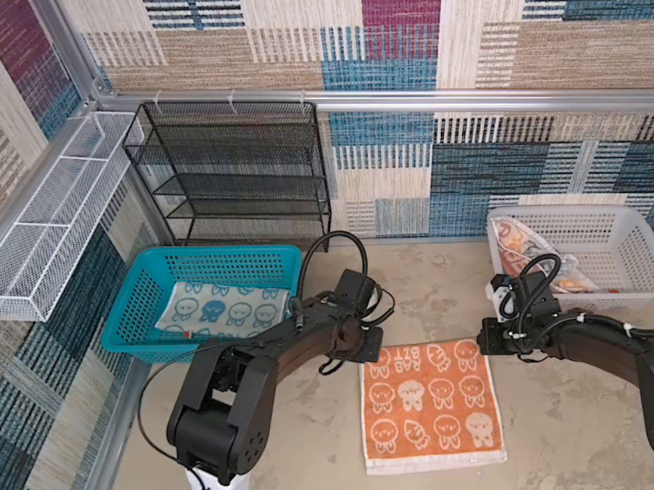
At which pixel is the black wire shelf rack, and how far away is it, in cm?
(218, 173), 111.5 cm
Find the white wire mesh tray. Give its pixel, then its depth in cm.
(72, 195), 83.0 cm
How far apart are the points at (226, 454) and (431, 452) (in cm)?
45.6
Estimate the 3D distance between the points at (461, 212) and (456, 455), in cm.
58.2
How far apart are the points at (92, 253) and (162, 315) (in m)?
0.189
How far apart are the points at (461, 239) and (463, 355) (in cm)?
36.5
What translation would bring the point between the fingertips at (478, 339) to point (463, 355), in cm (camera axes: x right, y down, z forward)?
-2.9, 3.0, 0.0
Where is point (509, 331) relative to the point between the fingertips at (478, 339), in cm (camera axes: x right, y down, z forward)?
3.1, -2.7, -13.1
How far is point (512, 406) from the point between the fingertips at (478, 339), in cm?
14.2
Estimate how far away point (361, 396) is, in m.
0.953
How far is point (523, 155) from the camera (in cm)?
109.9
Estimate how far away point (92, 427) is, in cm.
93.9
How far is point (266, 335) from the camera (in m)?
0.617
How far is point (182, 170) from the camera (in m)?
1.106
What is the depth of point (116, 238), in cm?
103.2
